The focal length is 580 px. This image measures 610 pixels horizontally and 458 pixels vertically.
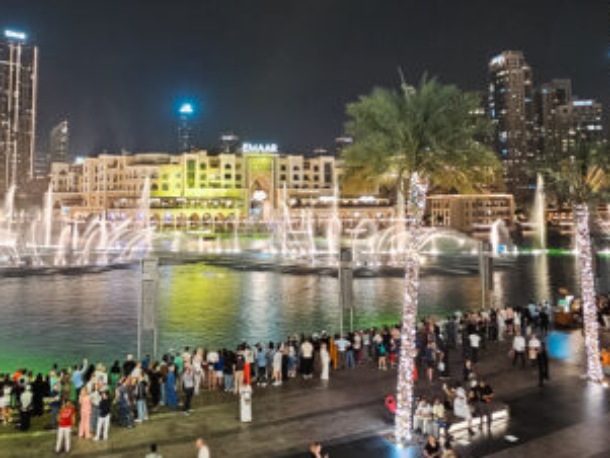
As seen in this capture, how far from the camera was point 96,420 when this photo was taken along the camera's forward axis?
15674 millimetres

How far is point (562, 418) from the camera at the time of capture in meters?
17.4

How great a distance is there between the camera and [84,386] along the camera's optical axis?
16.6 meters

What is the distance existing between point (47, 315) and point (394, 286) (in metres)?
28.7

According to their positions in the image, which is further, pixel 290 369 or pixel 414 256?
pixel 290 369

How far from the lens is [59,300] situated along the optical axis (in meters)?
41.4

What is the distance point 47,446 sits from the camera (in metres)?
14.9

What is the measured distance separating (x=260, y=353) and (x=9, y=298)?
2827 centimetres

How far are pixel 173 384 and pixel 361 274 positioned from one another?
43916mm

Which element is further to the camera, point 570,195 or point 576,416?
point 570,195

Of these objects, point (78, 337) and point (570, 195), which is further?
point (78, 337)

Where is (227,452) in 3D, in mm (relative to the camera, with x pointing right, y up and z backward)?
(-1939, -5336, -14662)

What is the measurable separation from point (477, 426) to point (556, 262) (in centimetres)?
7008

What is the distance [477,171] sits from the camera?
1886 centimetres

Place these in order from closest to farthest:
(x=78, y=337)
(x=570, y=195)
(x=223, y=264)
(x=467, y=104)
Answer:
(x=467, y=104), (x=570, y=195), (x=78, y=337), (x=223, y=264)

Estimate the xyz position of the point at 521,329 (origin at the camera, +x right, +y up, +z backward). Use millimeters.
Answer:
(9234, -4206, -26700)

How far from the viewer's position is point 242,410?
16538mm

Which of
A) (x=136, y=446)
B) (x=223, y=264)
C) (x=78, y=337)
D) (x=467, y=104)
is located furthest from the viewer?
(x=223, y=264)

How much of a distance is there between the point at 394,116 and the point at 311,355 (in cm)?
886

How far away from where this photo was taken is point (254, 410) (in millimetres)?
17796

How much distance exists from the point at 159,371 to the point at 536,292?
41.0 meters

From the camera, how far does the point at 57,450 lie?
47.8 feet

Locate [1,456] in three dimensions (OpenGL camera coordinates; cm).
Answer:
(-739, -545, -1424)
